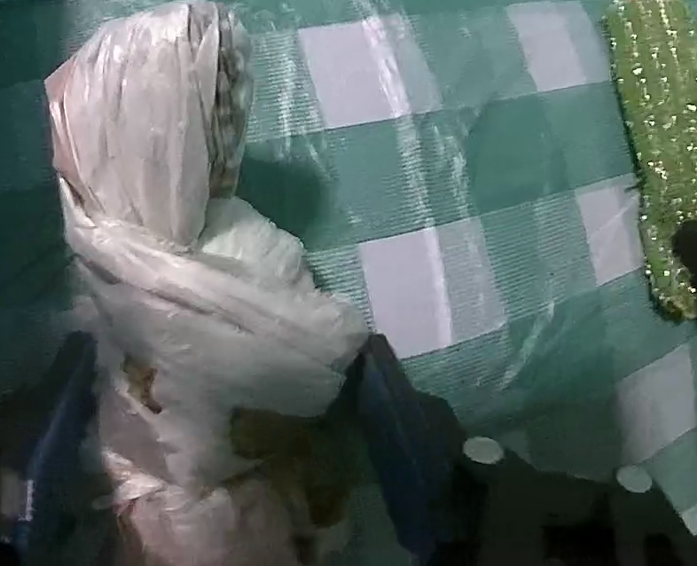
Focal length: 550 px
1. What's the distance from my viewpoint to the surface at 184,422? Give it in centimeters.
8.9 cm
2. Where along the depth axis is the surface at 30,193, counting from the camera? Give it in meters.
0.114 m
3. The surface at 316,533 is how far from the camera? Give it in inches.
4.1 in
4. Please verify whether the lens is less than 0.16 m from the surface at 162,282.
Yes
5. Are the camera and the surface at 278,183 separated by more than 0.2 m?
No
